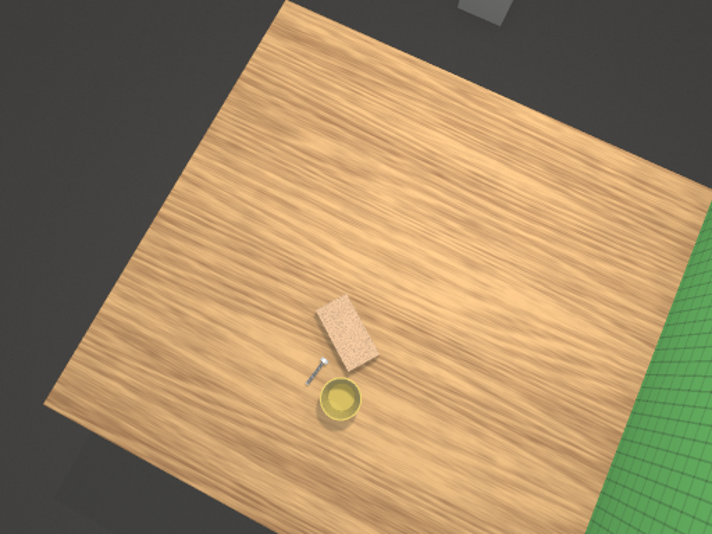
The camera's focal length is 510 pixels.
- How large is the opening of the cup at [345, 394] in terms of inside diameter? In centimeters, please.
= 6.7
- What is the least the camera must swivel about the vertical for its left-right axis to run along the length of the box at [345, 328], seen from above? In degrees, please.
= 61
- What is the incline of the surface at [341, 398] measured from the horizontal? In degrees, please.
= 0
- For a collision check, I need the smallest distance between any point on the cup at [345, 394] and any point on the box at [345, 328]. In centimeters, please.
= 1.3
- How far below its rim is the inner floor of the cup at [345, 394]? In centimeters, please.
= 4.9
